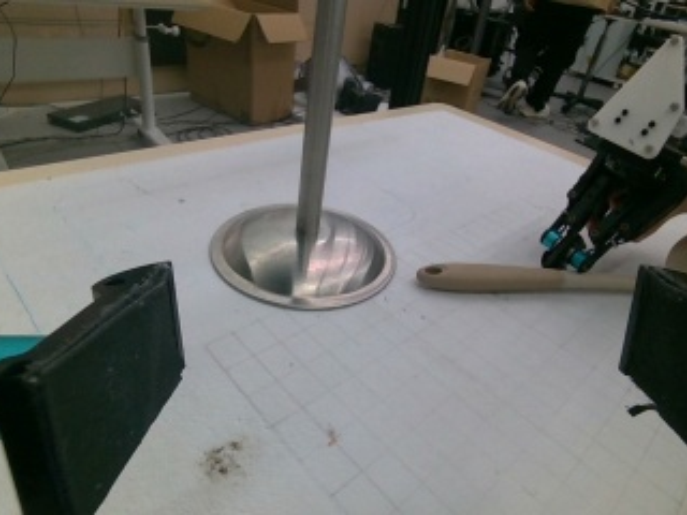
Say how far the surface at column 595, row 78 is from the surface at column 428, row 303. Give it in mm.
4256

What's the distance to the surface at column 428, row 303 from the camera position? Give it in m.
0.35

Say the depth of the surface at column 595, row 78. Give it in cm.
377

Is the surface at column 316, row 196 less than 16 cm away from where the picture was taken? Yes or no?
No.

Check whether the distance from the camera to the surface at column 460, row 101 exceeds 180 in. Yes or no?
No.

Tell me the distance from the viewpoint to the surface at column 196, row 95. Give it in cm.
260

